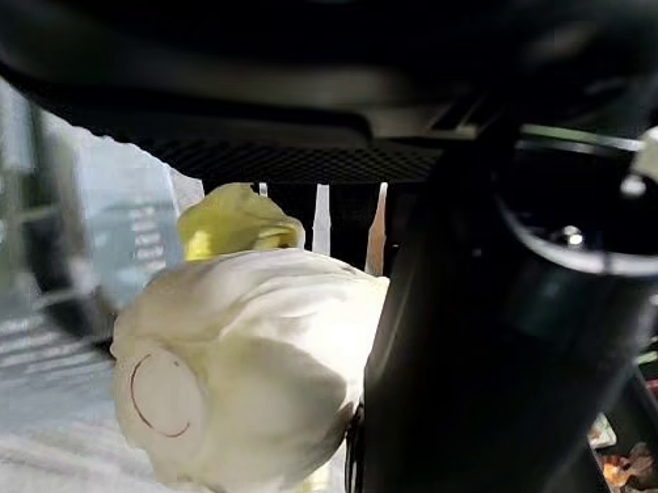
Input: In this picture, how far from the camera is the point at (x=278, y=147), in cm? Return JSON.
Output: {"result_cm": 6.6}
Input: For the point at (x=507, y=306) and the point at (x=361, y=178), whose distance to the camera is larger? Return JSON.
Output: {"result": "point at (x=361, y=178)"}
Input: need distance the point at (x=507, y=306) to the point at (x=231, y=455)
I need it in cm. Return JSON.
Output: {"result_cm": 6.5}
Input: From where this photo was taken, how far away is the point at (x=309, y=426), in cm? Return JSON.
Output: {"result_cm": 8.1}
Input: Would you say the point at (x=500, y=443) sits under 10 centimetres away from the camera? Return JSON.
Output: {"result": true}
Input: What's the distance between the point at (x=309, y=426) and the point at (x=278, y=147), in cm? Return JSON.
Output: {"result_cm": 5.6}
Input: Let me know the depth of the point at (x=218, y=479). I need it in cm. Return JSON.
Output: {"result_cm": 8.2}
